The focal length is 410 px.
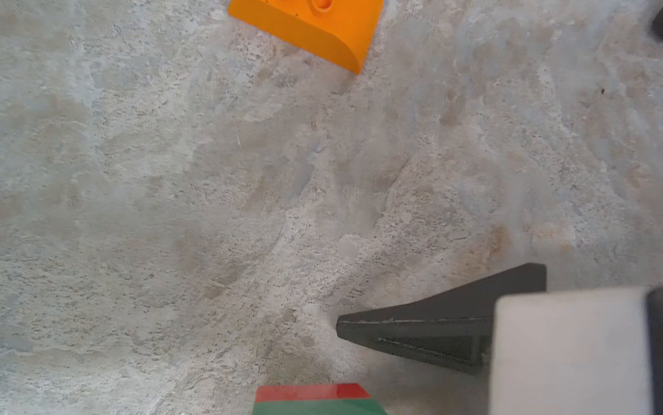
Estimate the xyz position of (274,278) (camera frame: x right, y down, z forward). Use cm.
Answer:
(-2.4, 2.9, 16.8)

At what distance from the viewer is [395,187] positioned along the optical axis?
0.591 ft

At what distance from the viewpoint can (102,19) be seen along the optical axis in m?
0.174

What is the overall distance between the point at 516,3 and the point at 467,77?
0.131 ft

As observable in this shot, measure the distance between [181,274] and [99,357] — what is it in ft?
0.144

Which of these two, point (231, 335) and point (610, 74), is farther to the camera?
point (610, 74)

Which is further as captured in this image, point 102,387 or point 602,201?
point 602,201

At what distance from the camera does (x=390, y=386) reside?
0.166 meters

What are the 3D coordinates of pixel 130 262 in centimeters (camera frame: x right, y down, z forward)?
(-8.1, 2.2, 16.2)

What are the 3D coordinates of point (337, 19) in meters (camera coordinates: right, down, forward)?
(0.002, -0.067, 0.175)

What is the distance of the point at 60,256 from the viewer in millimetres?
159

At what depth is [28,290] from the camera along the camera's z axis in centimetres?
15.5

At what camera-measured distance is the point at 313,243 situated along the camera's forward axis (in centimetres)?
17.2

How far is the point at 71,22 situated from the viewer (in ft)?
0.563

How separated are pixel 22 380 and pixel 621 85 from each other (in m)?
0.284

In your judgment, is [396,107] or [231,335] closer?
[231,335]

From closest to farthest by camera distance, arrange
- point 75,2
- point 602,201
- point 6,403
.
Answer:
1. point 6,403
2. point 75,2
3. point 602,201

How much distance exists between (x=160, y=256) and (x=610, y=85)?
0.214 metres

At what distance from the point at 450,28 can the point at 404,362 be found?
0.137m

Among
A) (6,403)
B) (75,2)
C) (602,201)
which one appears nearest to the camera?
(6,403)

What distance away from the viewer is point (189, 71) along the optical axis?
0.574 ft

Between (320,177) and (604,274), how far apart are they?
13.8 cm

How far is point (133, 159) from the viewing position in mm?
169
